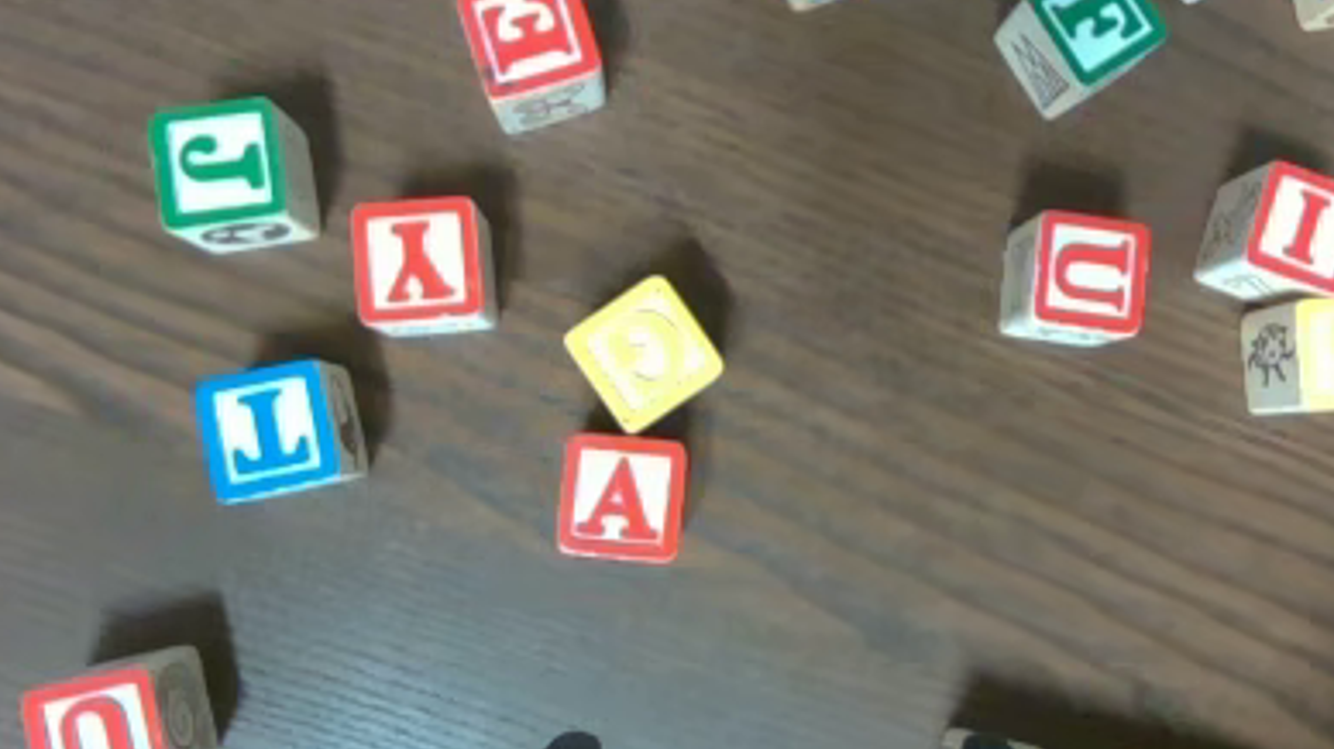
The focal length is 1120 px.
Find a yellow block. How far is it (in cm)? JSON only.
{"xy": [641, 348], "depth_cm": 28.2}
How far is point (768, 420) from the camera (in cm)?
31.5
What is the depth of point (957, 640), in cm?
31.7
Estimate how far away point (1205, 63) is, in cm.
33.3
